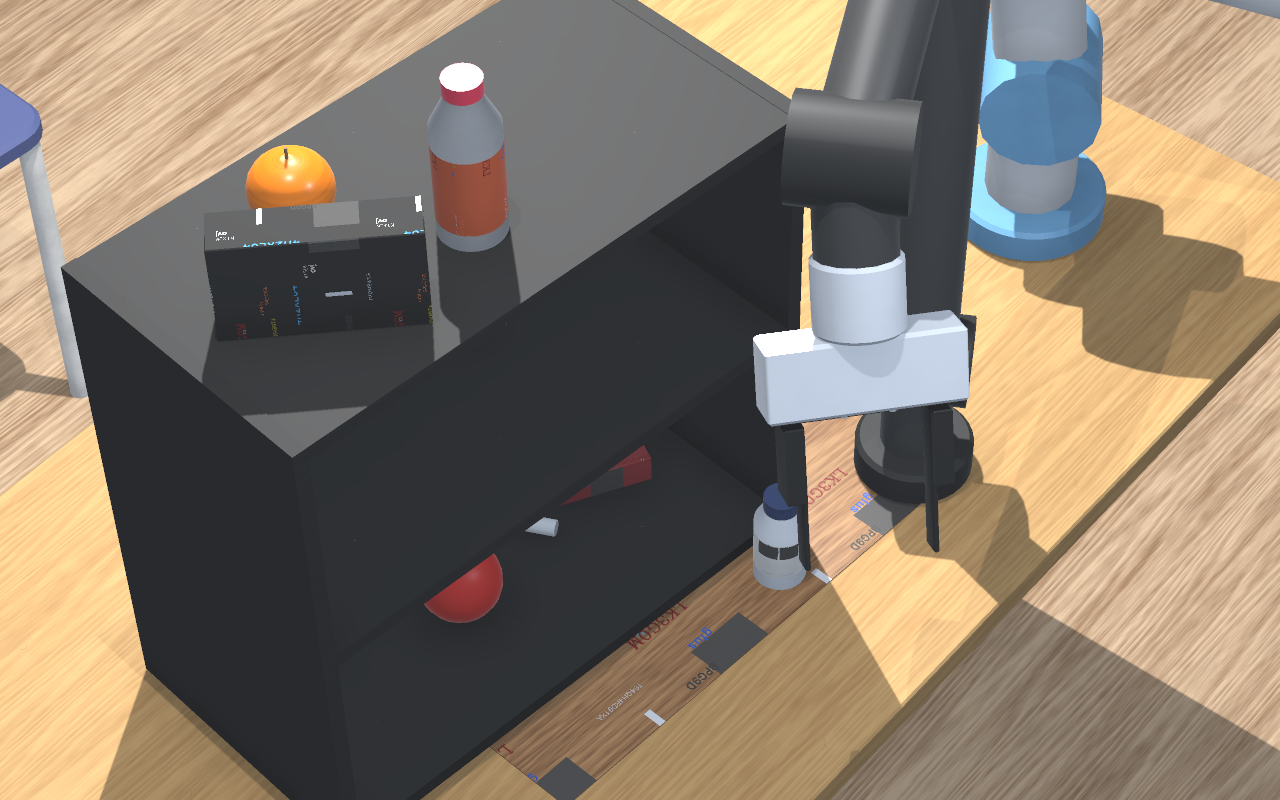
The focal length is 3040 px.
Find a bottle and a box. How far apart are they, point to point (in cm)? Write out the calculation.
Bottle: at (467, 163), depth ≈ 209.0 cm
Box: at (318, 268), depth ≈ 205.2 cm
Gap in the image plane ≈ 12.3 cm
Depth gap = 209.0 - 205.2 = 3.8 cm
Total distance = sqrt(gap in the image plane^2 + depth gap^2) = sqrt(12.3^2 + 3.8^2) = 12.9 cm
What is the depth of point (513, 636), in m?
2.477
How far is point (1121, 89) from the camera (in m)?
4.300
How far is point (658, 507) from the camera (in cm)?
257.1
